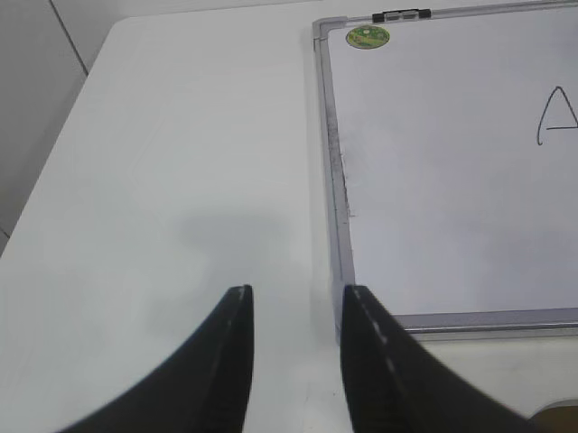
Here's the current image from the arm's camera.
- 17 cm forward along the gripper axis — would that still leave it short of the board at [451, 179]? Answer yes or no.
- Yes.
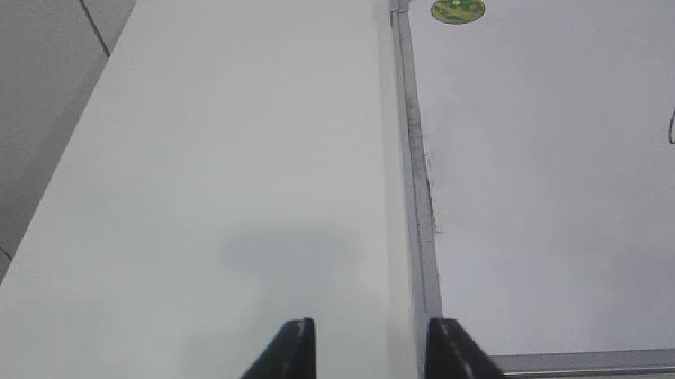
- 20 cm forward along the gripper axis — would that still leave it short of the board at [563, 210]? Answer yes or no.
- Yes.
